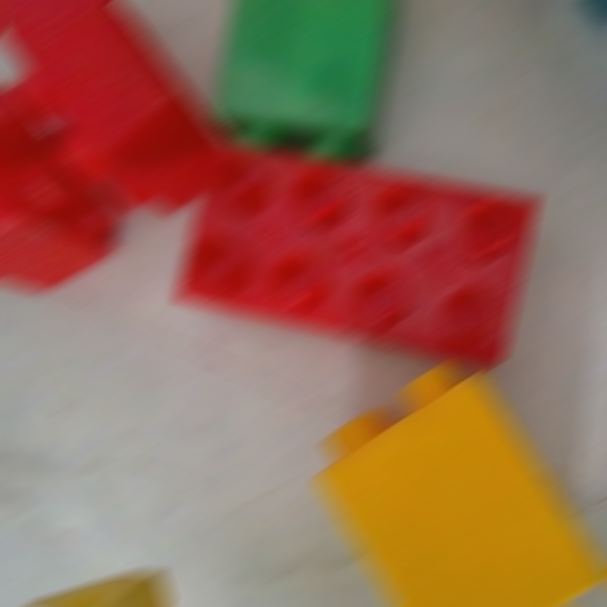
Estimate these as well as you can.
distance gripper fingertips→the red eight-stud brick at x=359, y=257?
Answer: approximately 2.4 inches
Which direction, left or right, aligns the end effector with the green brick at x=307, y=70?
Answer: left
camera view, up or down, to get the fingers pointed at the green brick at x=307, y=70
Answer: up
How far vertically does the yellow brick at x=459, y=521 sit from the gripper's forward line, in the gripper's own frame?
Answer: up 0.3 inches
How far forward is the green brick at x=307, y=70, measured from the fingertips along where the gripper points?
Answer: approximately 2.6 inches
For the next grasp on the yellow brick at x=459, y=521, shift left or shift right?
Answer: right
